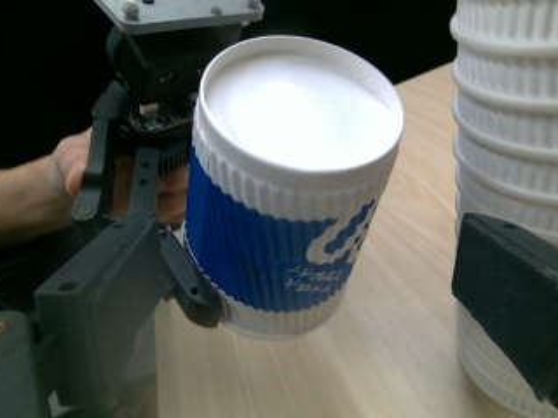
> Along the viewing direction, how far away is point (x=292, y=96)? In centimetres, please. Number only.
11.1
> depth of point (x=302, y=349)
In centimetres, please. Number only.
25.1
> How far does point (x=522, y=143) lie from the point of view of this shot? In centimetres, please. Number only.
11.1
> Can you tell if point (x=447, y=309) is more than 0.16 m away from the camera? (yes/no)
Yes
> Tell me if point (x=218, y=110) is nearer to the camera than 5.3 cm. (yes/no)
No
